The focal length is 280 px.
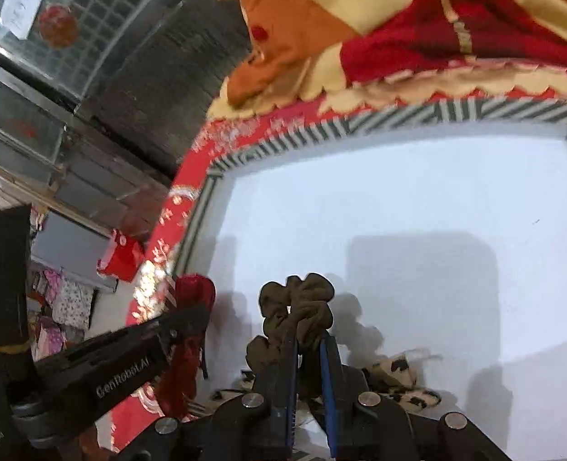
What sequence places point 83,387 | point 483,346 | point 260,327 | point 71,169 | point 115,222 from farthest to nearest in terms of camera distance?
point 115,222
point 71,169
point 260,327
point 483,346
point 83,387

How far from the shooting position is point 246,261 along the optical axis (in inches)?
9.35

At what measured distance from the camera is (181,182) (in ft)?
1.257

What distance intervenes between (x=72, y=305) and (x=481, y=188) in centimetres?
351.7

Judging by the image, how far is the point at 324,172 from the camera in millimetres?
231

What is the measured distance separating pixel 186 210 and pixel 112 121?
0.847 metres

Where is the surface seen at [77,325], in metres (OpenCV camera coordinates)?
(-2.438, 0.978, 2.482)

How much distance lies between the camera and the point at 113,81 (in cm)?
67.8

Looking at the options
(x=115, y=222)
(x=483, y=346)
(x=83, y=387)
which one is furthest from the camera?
(x=115, y=222)

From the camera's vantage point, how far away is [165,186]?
115.4 centimetres

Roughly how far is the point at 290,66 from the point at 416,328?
1.105 ft

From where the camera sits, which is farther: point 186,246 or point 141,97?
point 141,97

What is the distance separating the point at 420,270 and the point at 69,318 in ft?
11.562

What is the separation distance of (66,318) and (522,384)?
3581 mm

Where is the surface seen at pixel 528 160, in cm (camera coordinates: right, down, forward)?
(16.5, -5.7, 13.4)

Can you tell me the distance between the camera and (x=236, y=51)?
571mm

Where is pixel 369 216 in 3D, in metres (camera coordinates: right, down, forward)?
(0.059, -0.011, 0.188)

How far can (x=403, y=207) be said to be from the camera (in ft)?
0.578

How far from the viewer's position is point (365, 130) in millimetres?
202

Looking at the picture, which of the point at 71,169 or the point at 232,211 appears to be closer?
the point at 232,211

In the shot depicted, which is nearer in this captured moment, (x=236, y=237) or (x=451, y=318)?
(x=451, y=318)

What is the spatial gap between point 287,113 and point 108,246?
8.265ft

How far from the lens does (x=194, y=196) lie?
358 millimetres
